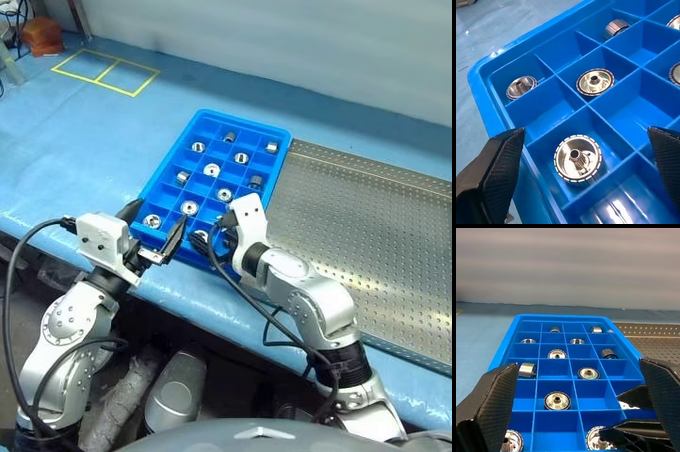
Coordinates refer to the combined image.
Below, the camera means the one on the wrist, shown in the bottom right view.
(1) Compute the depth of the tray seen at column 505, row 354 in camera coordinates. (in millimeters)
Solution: 275 millimeters
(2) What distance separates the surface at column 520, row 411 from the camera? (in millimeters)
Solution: 194 millimeters
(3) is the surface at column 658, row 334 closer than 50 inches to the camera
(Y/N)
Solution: Y
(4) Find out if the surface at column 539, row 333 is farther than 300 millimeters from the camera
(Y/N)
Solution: Y
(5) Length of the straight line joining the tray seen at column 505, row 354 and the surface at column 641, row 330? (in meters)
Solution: 0.392 meters
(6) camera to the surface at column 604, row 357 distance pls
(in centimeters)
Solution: 33.2 centimeters
